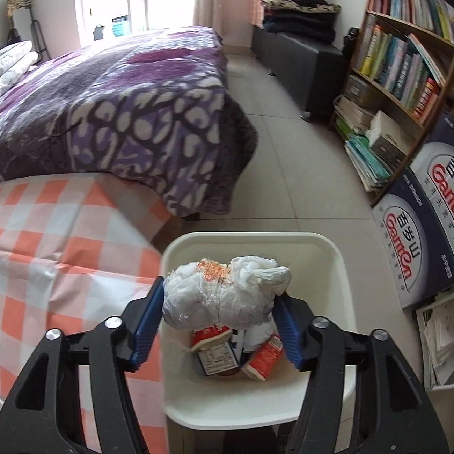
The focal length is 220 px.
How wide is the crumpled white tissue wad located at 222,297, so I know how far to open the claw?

2.8 cm wide.

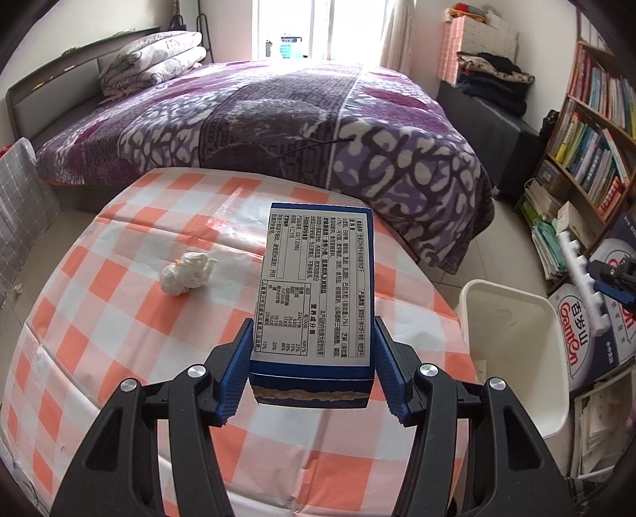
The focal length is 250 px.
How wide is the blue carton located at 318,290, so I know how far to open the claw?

5.4 cm wide.

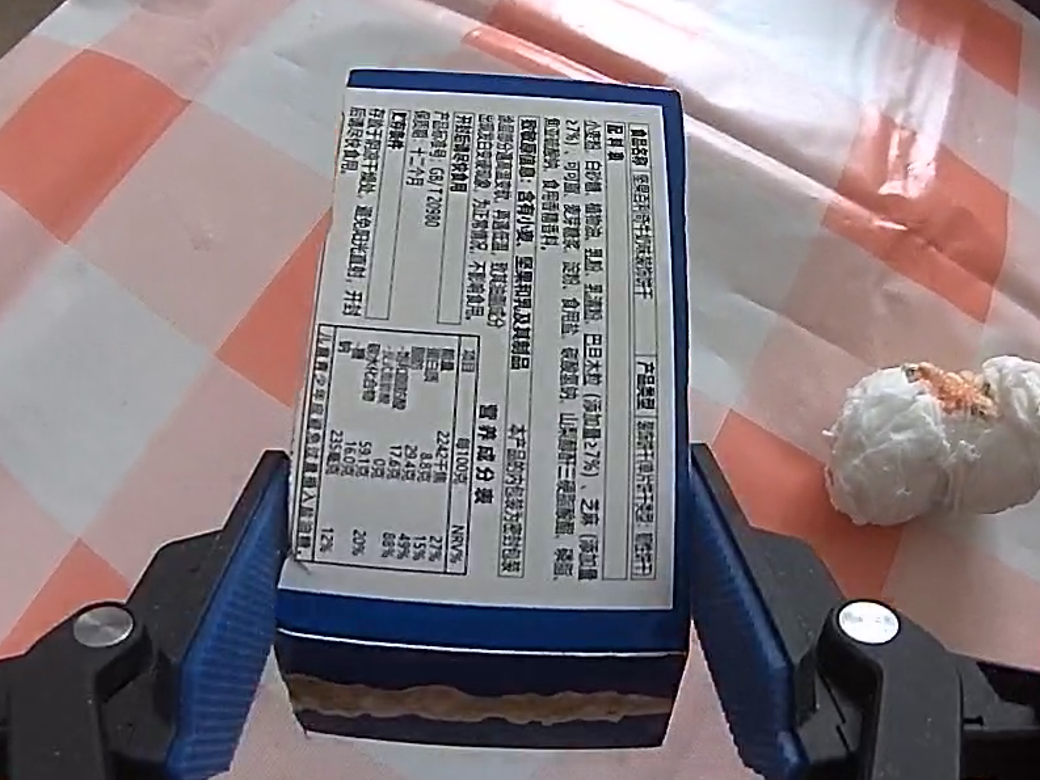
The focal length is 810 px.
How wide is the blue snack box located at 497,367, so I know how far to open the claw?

5.4 cm wide.

